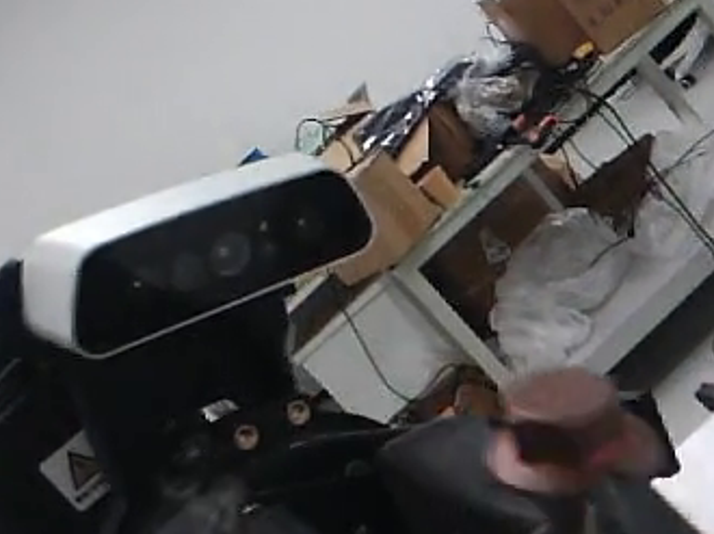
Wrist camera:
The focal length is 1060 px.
The surface at 150,290 further away than the surface at 418,305? (Y/N)
Answer: N
distance from camera to the surface at 431,212? Roughly is fine. Tell me briefly.
Answer: Looks like 2.8 m.
Estimate how far from the lens the surface at 466,9 is. Roughly is fine. Tell me briefly.
Answer: The depth is 4.5 m.
How far is the surface at 578,42 from me, looking through this camera? Roughly is fine. Tell me briefly.
Answer: That's 3.0 m.
Quick one: depth of the surface at 630,509? Roughly is fine. Tell me briefly.
Answer: The camera is 0.1 m from the surface at 630,509.
